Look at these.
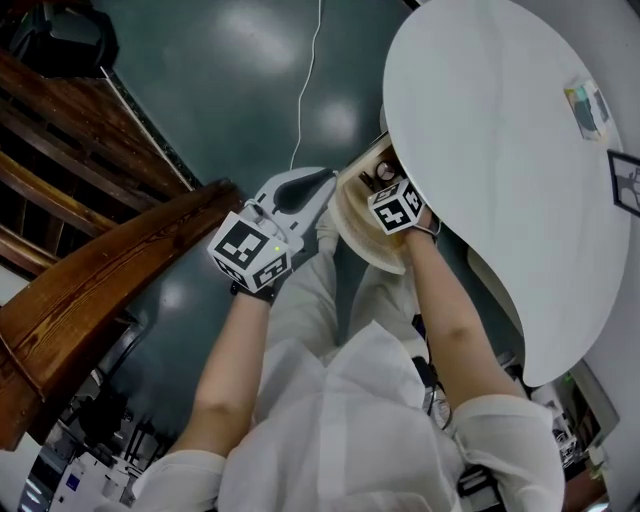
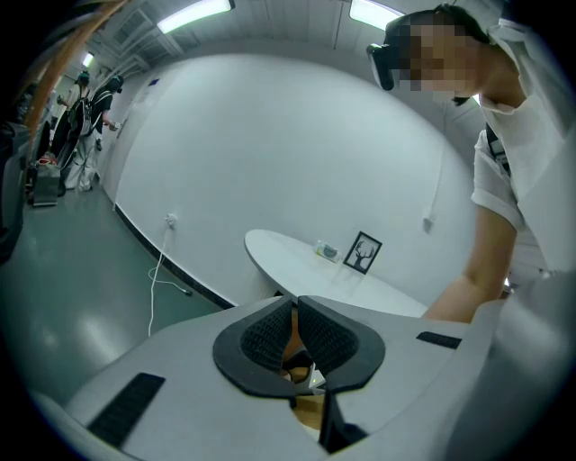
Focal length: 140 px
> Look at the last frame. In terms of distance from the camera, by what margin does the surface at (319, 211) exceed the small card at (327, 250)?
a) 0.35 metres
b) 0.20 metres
b
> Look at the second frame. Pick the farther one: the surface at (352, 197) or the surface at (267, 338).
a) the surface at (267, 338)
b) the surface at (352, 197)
b
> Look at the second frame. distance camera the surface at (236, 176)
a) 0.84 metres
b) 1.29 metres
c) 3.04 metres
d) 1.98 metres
a
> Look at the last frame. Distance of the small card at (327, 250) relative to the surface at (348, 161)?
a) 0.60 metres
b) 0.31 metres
a
